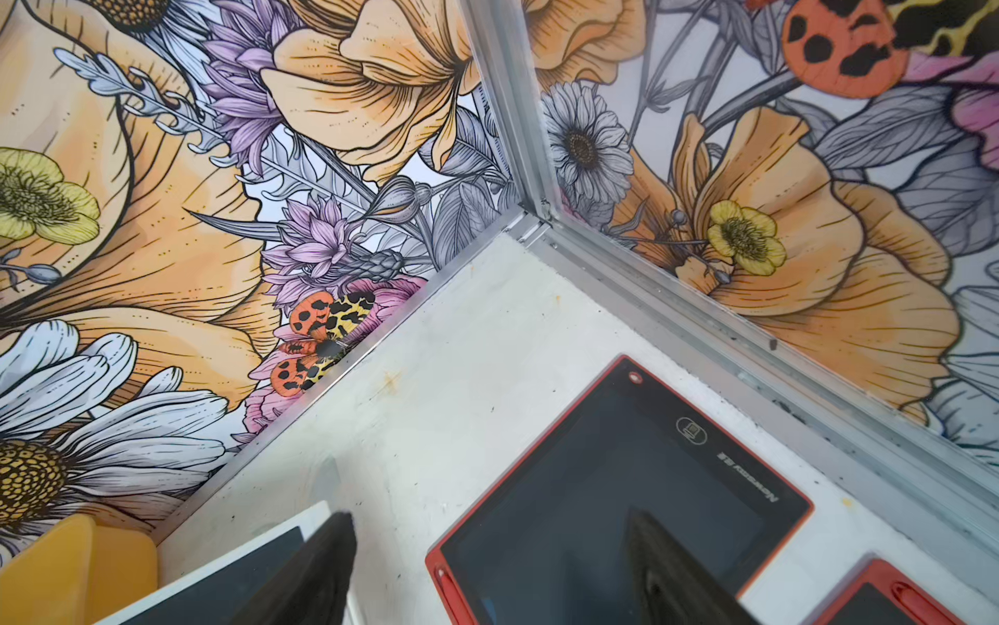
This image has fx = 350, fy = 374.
In gripper-forward terms, how far away is the tablet at (528, 561) from the tips (inches)? Digits only.
Answer:
3.8
Test item: indicate whether the tablet at (528, 561) is located left or right of the gripper.
Answer:
right
Determine the vertical component, in the gripper camera image, of the tablet at (528, 561)'s offset from the gripper's pointing line. Answer in inches. Digits only. Use signs: + is down.
Answer:
+6.7
